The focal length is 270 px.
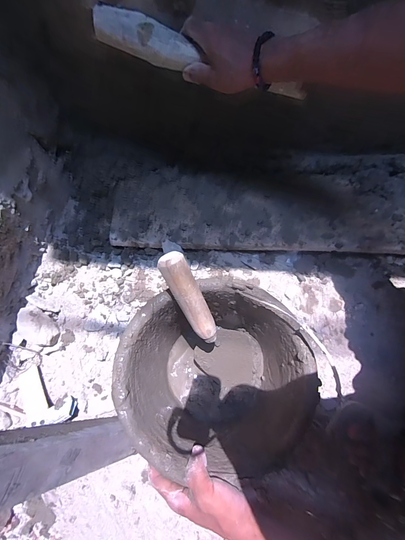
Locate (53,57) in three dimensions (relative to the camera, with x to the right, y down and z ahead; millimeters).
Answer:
(-238, -335, 491)

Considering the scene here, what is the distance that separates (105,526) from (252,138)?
0.787 m

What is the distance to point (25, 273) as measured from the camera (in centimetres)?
54.1

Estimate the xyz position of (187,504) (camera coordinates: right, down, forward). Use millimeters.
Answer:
(-17, 263, 275)

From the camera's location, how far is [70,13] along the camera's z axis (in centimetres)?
44.6

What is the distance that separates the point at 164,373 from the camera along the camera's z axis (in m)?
0.455

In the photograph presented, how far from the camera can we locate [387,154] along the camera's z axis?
1.978ft

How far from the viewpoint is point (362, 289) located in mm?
529

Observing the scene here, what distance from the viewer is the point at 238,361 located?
0.430 meters

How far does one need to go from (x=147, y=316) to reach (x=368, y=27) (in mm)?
403

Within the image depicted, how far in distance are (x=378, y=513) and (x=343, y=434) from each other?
0.123 m

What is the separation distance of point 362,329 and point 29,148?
26.48 inches

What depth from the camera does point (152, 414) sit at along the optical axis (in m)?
0.357

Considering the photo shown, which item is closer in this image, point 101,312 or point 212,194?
point 101,312

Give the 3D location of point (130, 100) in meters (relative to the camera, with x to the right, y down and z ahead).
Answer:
(-0.138, -0.322, 0.578)

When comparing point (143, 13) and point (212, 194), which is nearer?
point (143, 13)

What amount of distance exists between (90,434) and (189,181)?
0.503 m

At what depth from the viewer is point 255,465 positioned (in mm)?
301

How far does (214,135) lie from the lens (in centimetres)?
63.5

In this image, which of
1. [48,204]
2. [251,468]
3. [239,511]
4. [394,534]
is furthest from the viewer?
[48,204]

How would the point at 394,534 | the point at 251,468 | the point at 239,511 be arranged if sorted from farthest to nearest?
the point at 394,534 > the point at 251,468 > the point at 239,511

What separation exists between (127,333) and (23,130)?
39.0 centimetres

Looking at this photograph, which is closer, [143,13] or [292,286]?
[143,13]
